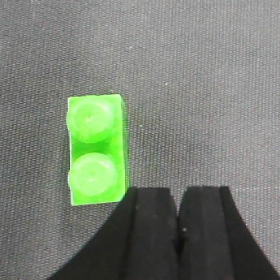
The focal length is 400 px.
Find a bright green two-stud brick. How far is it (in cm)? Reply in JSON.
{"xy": [97, 151], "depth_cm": 21.4}
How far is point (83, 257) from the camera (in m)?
0.077
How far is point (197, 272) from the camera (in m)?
0.074
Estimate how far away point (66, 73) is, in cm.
26.1
